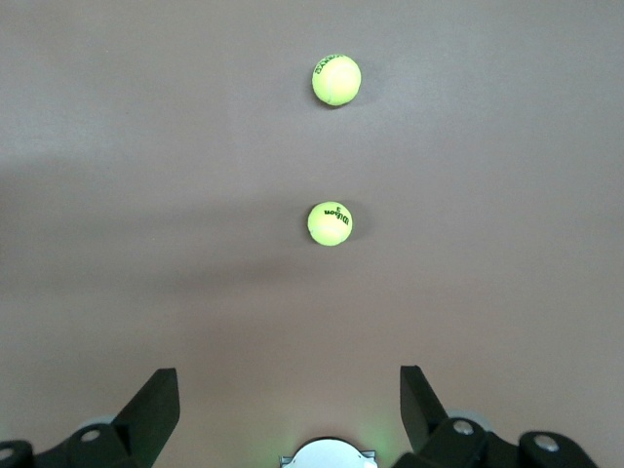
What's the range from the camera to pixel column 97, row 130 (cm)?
58.6cm
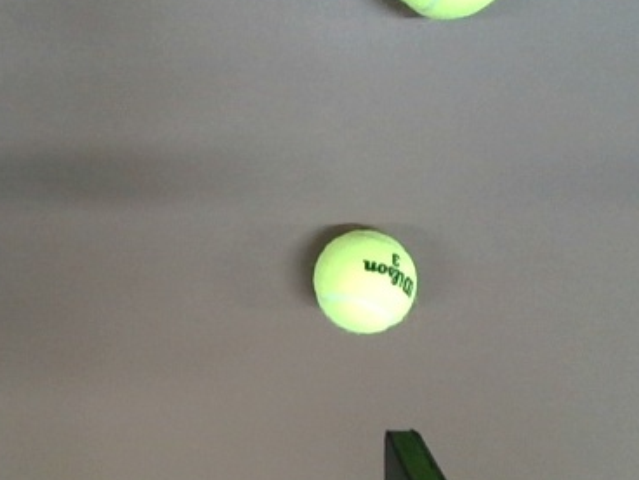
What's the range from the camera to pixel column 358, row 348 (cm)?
52.4cm
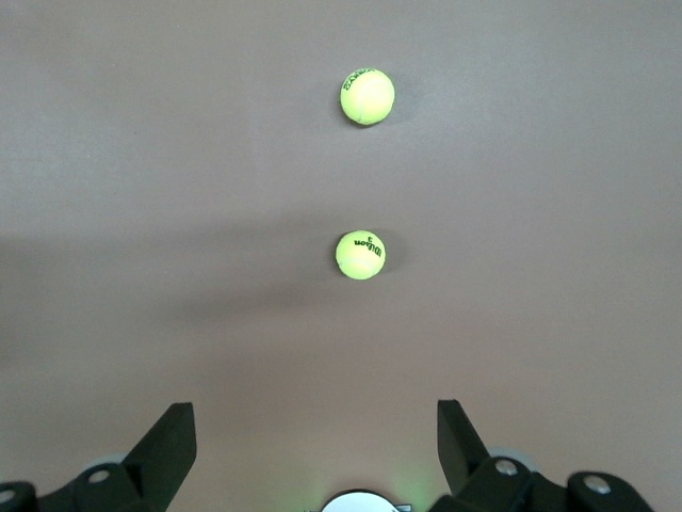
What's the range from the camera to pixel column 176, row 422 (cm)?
13.4cm
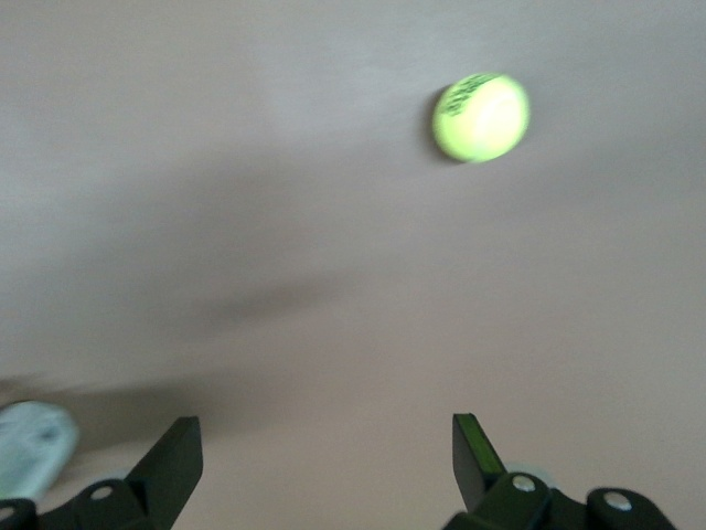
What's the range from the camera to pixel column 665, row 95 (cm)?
38.4cm
